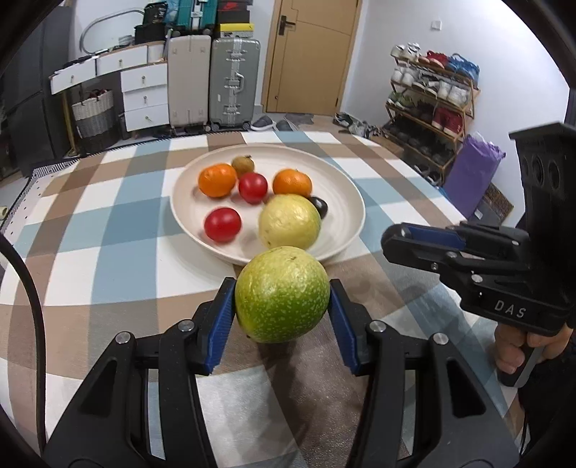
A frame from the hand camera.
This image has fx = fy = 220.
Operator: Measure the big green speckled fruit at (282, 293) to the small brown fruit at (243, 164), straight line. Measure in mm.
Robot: Approx. 212mm
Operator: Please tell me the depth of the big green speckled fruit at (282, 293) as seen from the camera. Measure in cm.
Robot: Approx. 9.5cm
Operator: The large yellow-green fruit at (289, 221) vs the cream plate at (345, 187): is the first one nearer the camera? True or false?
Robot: True
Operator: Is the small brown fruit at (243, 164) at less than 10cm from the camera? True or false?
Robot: False
